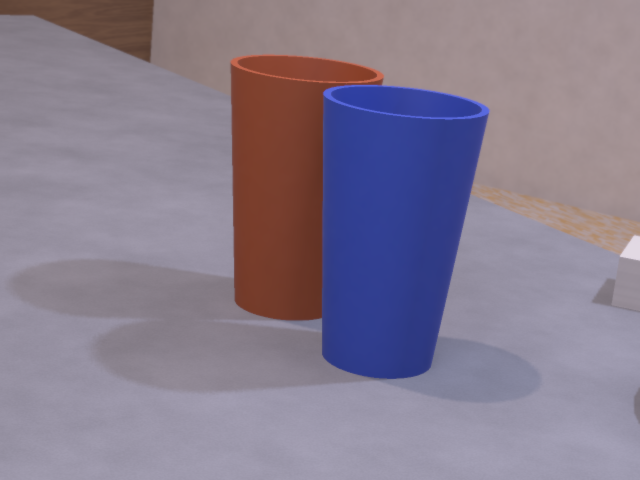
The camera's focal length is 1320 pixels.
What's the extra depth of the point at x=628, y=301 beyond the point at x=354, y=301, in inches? 4.9 inches
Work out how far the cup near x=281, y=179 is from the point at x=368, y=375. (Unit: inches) 3.7 inches
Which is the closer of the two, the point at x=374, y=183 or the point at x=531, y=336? The point at x=374, y=183
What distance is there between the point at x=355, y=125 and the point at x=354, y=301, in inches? 2.8 inches
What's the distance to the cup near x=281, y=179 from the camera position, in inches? 22.2 inches
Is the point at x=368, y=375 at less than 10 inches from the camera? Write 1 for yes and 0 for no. 0
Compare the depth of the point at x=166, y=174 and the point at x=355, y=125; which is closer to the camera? The point at x=355, y=125
